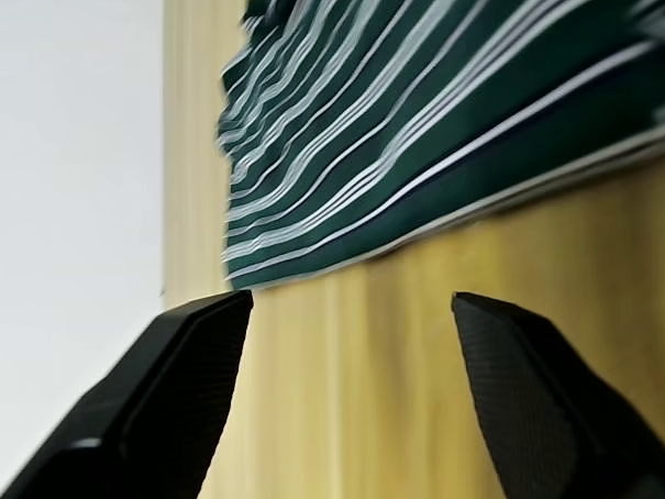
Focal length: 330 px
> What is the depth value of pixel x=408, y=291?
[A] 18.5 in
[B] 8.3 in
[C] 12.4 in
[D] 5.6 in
[D]
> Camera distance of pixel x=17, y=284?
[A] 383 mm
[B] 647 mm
[B]
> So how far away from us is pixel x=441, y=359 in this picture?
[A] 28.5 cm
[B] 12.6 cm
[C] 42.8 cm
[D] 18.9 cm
[B]
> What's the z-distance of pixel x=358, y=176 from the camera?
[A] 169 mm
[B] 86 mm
[A]
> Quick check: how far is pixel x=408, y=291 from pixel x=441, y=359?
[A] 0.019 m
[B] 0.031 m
[B]
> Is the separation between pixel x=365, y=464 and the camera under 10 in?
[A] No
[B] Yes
[B]
